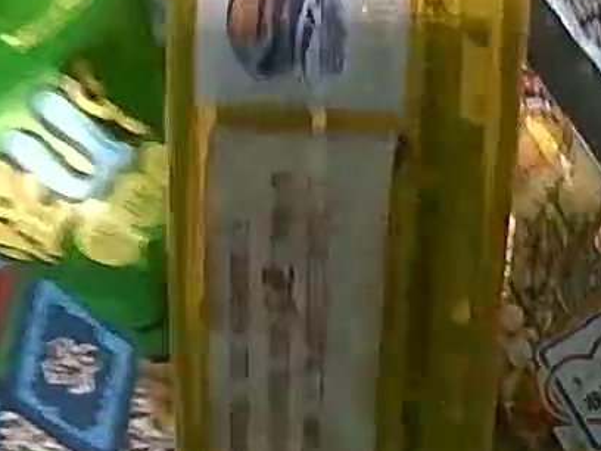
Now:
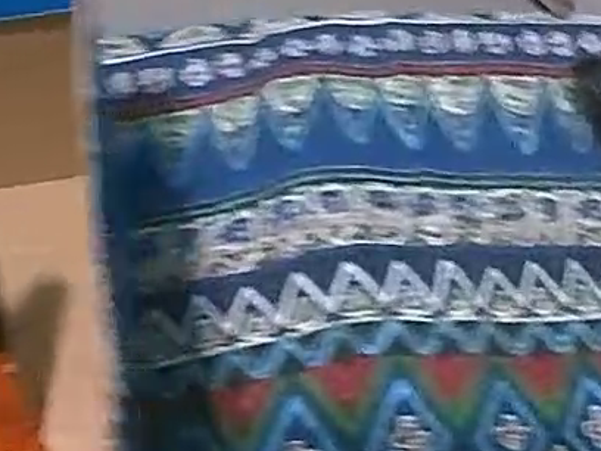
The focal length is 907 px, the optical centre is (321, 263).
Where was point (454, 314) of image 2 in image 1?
out of view
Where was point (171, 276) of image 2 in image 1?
out of view
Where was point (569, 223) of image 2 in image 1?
out of view
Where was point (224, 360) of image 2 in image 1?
out of view
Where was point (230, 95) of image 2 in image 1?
out of view
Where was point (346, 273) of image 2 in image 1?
out of view
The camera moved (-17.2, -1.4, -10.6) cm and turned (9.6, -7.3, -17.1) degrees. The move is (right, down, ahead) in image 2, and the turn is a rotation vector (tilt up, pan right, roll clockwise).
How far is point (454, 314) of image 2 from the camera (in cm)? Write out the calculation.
Same point in image 1: out of view, so can't triangulate
Estimated depth: about 30.8 cm
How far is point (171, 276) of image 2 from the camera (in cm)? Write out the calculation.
Same point in image 1: out of view, so can't triangulate
Estimated depth: about 32.0 cm
